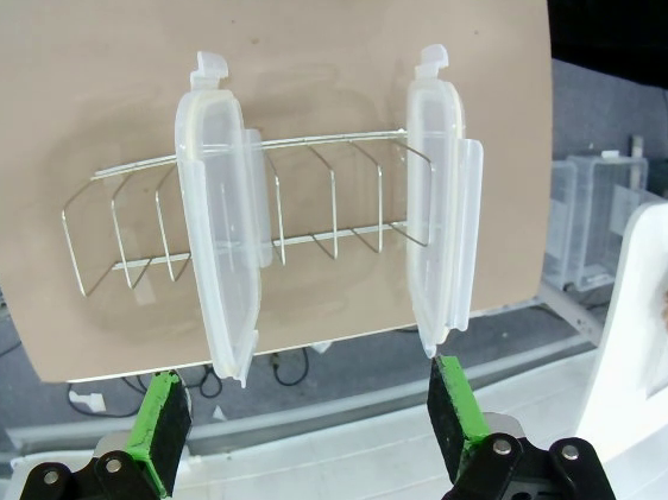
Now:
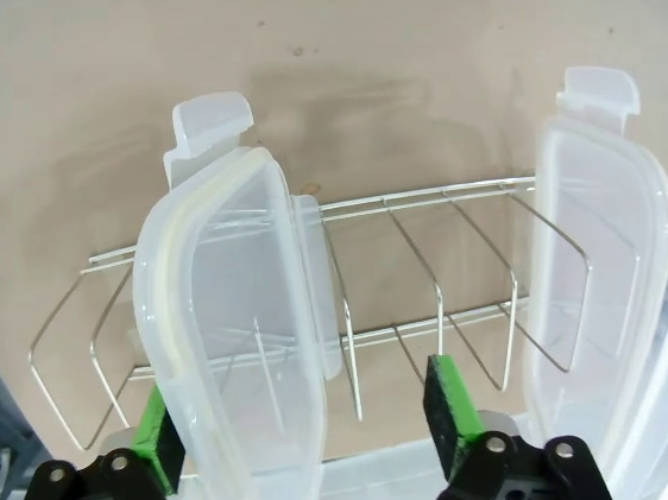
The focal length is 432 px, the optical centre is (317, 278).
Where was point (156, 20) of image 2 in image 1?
[165, 13]
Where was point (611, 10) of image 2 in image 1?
[477, 18]
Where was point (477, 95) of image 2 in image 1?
[370, 74]
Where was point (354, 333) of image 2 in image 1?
[284, 235]
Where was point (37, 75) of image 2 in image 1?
[76, 40]
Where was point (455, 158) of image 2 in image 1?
[354, 115]
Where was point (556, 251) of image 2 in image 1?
[421, 173]
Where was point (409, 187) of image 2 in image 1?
[322, 133]
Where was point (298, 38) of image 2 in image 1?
[256, 33]
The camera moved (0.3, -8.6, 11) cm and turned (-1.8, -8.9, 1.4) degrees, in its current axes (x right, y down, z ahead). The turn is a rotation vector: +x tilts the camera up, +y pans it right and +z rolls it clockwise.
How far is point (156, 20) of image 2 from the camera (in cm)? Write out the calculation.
Match in image 1: (165, 13)
Lens distortion: too large to triangulate
Depth: about 19.4 cm
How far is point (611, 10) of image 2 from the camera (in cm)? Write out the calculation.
Match in image 1: (477, 18)
Lens distortion: too large to triangulate
Depth: about 19.7 cm
